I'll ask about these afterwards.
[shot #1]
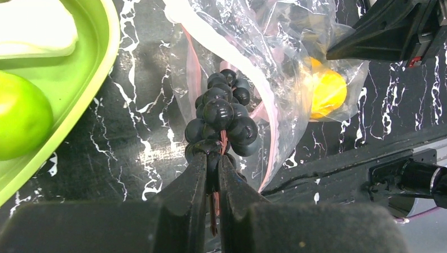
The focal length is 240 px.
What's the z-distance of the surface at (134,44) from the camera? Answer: Around 0.286 m
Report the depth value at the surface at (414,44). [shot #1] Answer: Around 0.249 m
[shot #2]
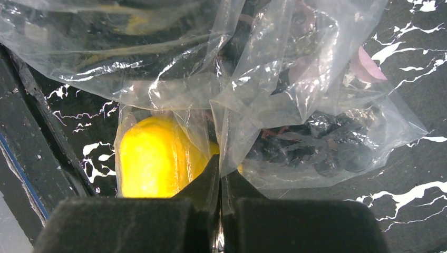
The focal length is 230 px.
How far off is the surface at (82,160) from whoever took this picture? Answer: Around 0.244 m
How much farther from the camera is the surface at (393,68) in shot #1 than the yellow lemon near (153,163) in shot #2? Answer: 0.322 m
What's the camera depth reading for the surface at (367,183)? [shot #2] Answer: Around 0.170 m
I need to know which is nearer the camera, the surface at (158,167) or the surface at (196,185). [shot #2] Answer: The surface at (196,185)
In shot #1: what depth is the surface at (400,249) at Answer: Around 0.031 m
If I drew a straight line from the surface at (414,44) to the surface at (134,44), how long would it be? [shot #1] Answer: Around 0.303 m
